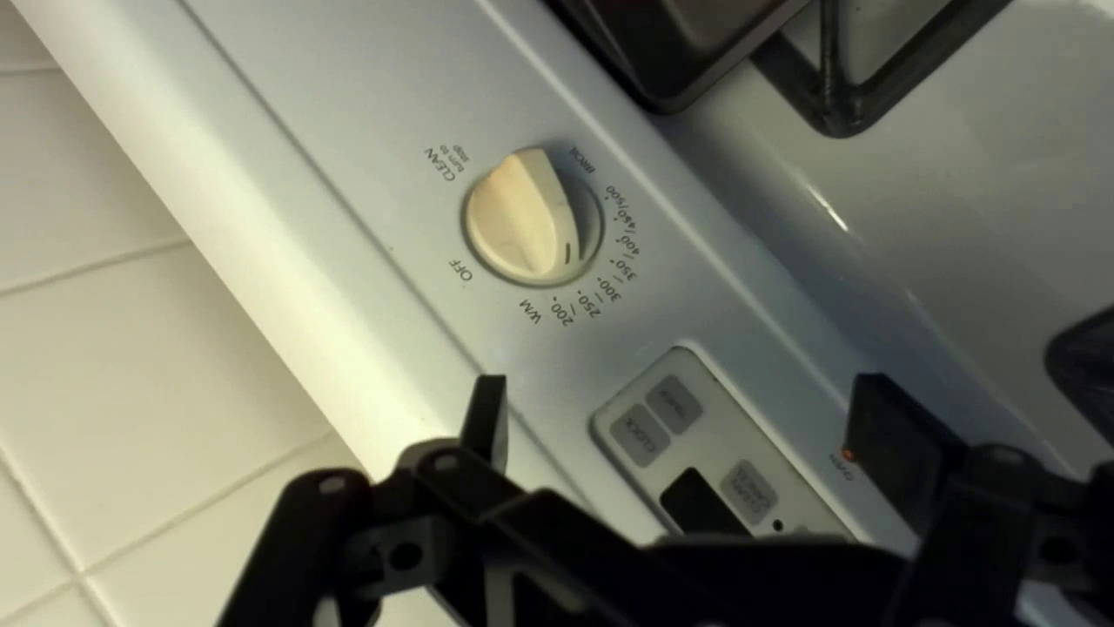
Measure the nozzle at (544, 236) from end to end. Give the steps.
True size ≈ 5.1 cm
Opposite edges: (483, 177), (582, 272)
Size in the image = √((582 - 483)² + (272 - 177)²) = 137 px
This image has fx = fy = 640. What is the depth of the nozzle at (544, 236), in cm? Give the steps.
Distance from the camera = focal length · true size / size in the image = 640 · 5.1 / 137 = 23.8 cm
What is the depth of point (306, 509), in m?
0.101
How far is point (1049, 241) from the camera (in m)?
0.304
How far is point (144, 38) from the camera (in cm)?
23.0
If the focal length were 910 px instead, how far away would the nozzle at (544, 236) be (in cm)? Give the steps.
Distance from the camera = focal length · true size / size in the image = 910 · 5.1 / 137 = 33.9 cm
